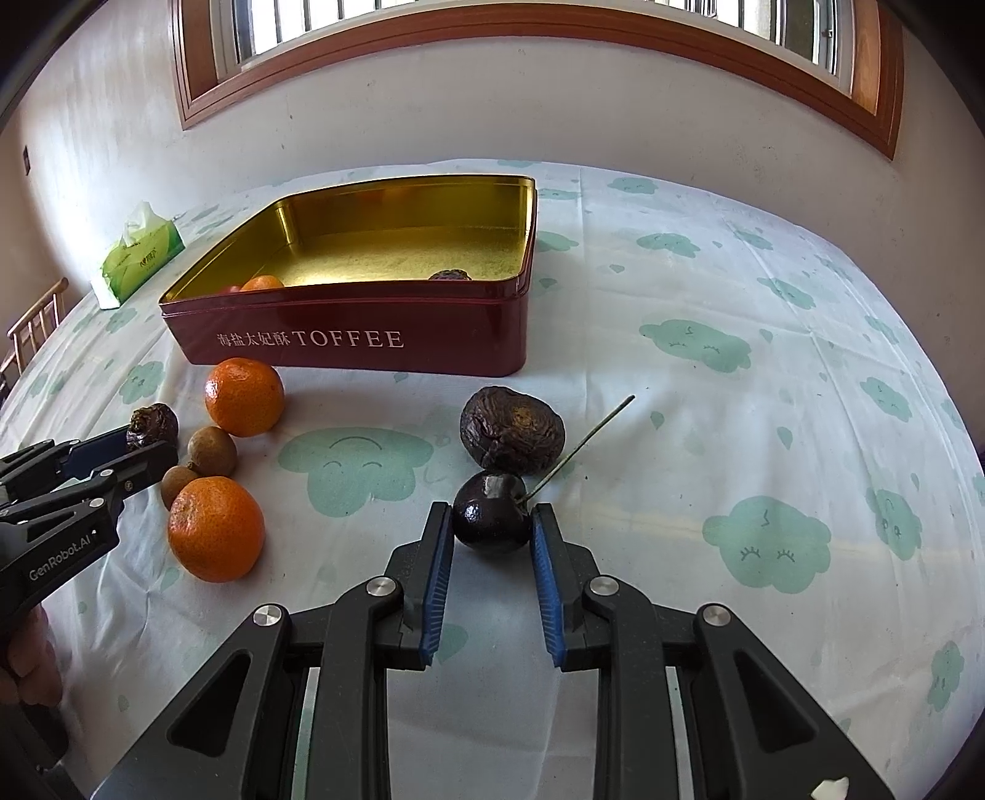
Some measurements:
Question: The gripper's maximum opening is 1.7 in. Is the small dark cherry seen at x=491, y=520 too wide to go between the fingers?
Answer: No

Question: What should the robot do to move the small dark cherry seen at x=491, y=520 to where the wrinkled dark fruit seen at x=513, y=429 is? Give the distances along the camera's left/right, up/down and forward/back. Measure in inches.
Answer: right 0.3, up 1.0, forward 0.7

